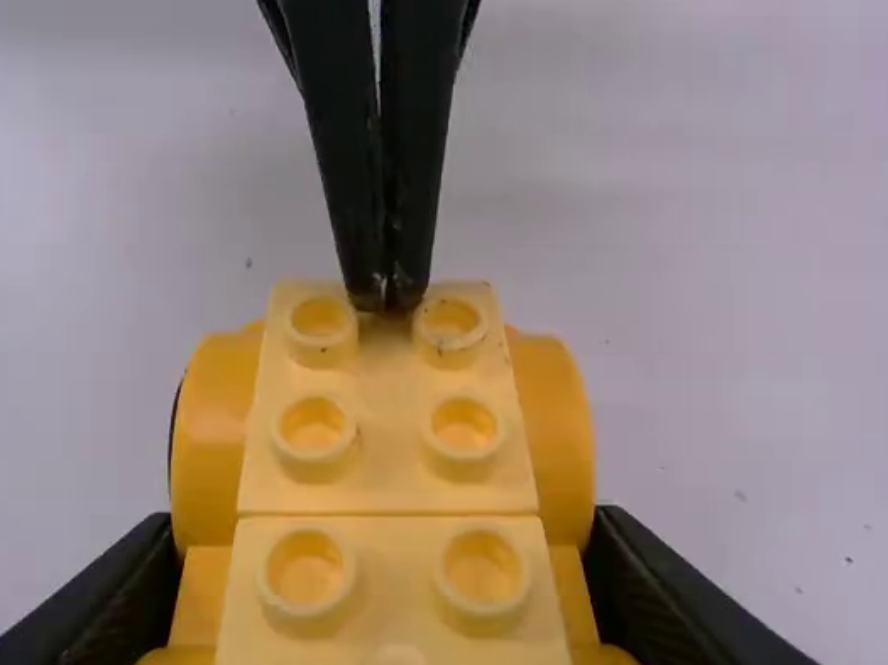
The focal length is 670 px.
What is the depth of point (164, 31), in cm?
24.3
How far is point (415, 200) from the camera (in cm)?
7.8
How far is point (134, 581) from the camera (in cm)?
7.1
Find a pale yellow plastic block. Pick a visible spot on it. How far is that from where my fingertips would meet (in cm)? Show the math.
Where the fingertips would meet: at (394, 549), depth ~ 9.5 cm
Pale yellow plastic block: at (381, 417), depth ~ 8.4 cm
Forward = object depth - fingertip depth = 8.4 - 9.5 = -1.1 cm
Right of the fingertips ~ -0.2 cm
Down from the fingertips ~ -2.1 cm
Total distance = sqrt(forward**2 + right**2 + down**2) = sqrt((-1.1)**2 + (-0.2)**2 + (-2.1)**2) = 2.4 cm
